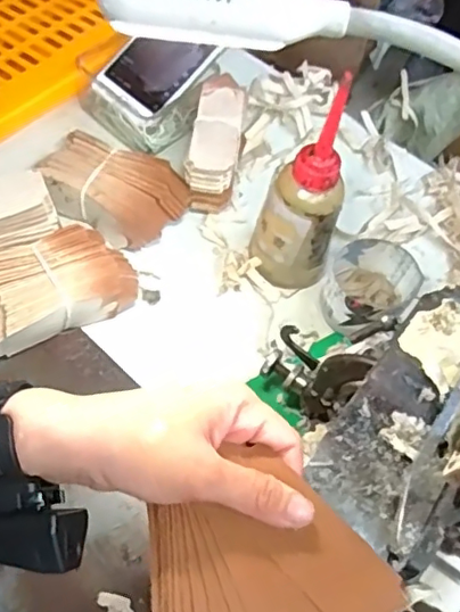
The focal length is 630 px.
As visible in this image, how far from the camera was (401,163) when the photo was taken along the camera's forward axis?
63.2 centimetres

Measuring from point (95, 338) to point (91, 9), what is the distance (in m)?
0.375

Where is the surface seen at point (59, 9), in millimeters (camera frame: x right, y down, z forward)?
(-178, -301, 690)

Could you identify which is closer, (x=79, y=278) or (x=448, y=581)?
(x=448, y=581)

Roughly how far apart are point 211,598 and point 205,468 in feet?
0.189

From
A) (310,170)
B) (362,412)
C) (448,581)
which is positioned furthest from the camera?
(310,170)

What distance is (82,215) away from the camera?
1.792 feet

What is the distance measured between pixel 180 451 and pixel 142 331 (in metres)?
0.263

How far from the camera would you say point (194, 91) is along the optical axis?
0.594 m

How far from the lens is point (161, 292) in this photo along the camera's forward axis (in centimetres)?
53.6

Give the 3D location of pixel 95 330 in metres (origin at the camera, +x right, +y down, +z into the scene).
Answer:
(-0.110, 0.022, 0.508)

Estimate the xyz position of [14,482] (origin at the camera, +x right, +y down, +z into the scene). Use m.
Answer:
(-0.103, 0.085, 0.289)

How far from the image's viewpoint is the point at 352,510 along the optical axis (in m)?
0.313

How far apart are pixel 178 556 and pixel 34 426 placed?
86mm

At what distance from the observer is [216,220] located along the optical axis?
1.887 feet

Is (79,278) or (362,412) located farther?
(79,278)

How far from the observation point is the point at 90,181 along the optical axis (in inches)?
20.86

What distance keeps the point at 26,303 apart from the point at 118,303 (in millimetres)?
73

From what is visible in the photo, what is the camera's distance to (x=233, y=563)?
26.9 cm

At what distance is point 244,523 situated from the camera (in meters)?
0.281

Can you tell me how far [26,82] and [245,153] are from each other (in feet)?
0.697

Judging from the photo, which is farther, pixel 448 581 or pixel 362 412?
pixel 362 412

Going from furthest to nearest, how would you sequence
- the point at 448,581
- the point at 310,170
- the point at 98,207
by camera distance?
the point at 98,207 → the point at 310,170 → the point at 448,581
